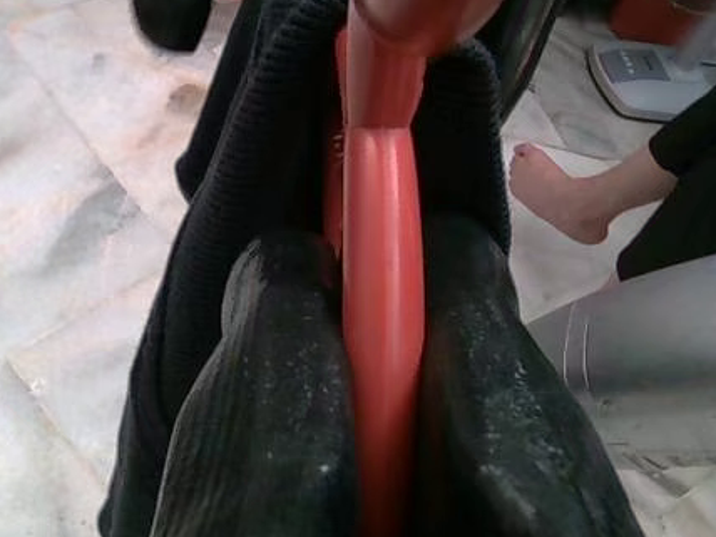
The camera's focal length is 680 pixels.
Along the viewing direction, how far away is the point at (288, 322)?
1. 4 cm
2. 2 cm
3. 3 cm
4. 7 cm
4.
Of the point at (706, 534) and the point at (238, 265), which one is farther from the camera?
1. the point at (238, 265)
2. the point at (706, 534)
2.
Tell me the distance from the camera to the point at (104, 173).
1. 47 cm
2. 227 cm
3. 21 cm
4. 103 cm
4.
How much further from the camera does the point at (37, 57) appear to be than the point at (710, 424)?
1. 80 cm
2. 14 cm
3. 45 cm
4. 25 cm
1.
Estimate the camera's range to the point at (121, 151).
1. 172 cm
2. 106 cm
2.
